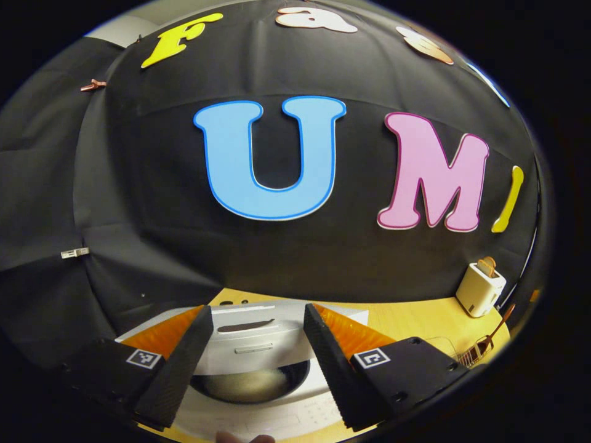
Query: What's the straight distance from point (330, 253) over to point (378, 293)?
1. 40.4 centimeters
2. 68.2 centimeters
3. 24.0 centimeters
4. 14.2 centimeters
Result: 3.
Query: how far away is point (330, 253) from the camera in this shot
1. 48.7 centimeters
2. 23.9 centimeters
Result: 1.
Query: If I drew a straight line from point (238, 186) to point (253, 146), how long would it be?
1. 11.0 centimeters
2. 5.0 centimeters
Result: 1.
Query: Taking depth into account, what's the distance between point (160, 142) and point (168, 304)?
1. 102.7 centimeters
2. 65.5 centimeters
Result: 2.
